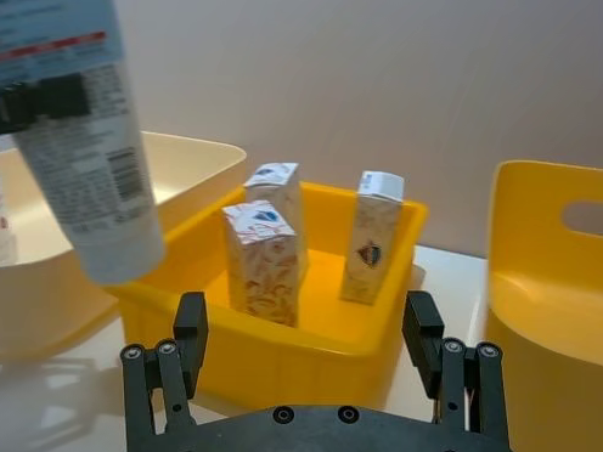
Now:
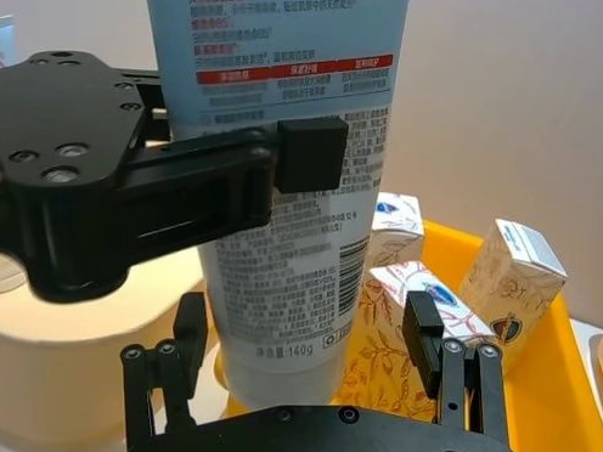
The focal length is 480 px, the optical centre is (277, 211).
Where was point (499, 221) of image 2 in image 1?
[365, 172]
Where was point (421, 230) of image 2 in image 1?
[285, 182]
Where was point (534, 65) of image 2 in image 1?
[396, 45]
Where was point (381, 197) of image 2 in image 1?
[264, 165]
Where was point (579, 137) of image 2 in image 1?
[446, 98]
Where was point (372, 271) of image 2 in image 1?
[224, 208]
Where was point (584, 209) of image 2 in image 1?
[466, 159]
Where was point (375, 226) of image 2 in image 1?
[248, 184]
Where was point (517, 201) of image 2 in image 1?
[412, 161]
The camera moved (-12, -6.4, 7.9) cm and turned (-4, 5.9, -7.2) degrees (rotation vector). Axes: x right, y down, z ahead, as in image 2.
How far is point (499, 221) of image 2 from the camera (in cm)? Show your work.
In image 1: (365, 172)
Lens distortion: small
Without the rotation = (365, 172) rotated by (4, -5.9, 7.2) degrees = (321, 147)
Parallax in x = 321 - 499 = -178 px
Pixels from centre = 321 - 277 = 44 px
Depth = (focal length · move right - pixels from centre · move ahead) / parallax = (480 · (-12) - 44 · 7.9) / (-178) = (-5760 - 347.6) / (-178) = -6107.6 / (-178) = 34.3 cm
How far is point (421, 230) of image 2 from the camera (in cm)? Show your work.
In image 1: (285, 182)
Lens distortion: small
Without the rotation = (285, 182) rotated by (4, -5.9, 7.2) degrees = (241, 146)
Parallax in x = 241 - 421 = -180 px
Pixels from centre = 241 - 277 = -36 px
Depth = (focal length · move right - pixels from centre · move ahead) / parallax = (480 · (-12) - (-36) · 7.9) / (-180) = (-5760 - (-284.4)) / (-180) = -5475.6 / (-180) = 30.4 cm
